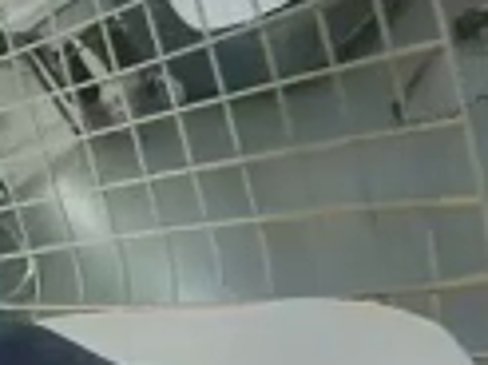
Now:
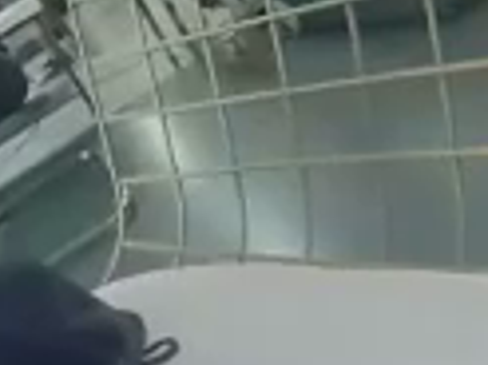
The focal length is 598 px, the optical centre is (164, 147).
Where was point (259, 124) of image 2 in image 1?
[152, 190]
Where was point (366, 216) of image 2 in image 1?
[249, 259]
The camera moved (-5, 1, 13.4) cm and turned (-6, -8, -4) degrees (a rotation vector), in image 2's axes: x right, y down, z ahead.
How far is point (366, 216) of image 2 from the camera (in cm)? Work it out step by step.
Match in image 1: (249, 259)
Lens distortion: too large to triangulate
Estimated depth ≈ 105.1 cm
